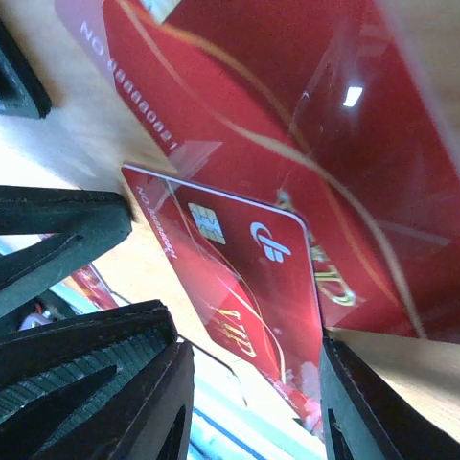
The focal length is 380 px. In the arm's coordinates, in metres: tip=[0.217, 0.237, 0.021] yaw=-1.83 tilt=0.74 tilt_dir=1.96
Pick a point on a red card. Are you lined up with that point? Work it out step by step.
Red card: at (239, 251)
Spot straight below the gripper: (283, 324)
Gap right in the picture ≈ -0.013 m
Gap up in the picture ≈ 0.023 m
Picture right, in the arm's axes = (cos(yaw), sin(yaw)) = (cos(-1.83), sin(-1.83)) = (-0.256, -0.967)
Picture up, in the arm's axes = (-sin(yaw), cos(yaw)) = (0.967, -0.256)
Move = gap right × picture right + gap up × picture up = -0.013 × (-0.256, -0.967) + 0.023 × (0.967, -0.256) = (0.026, 0.007) m
New position = tip + move = (0.217, 0.237) + (0.026, 0.007) = (0.243, 0.244) m
Length of the move = √(0.026² + 0.007²) = 0.027 m
Lined up (within 0.02 m)? 0.027 ≥ 0.02, so no
